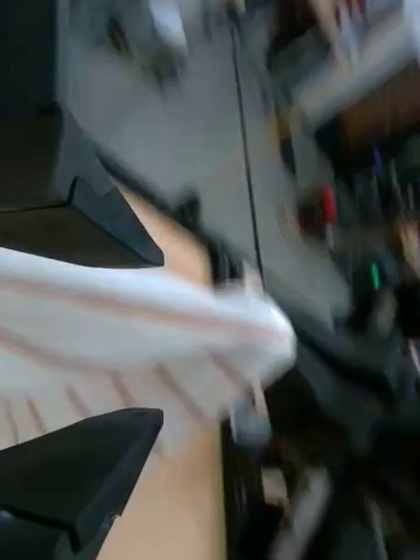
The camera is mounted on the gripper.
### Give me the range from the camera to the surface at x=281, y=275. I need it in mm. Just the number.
3453

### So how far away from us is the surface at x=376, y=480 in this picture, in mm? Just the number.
166

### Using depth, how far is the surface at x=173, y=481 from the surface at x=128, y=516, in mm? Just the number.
74

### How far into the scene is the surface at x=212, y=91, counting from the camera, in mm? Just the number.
3774

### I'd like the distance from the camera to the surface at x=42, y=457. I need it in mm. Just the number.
78

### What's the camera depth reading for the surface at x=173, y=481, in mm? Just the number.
427

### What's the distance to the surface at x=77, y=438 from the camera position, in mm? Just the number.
90

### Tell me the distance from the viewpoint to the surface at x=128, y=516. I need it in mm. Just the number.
365

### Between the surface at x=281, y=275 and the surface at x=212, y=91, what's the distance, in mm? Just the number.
1909

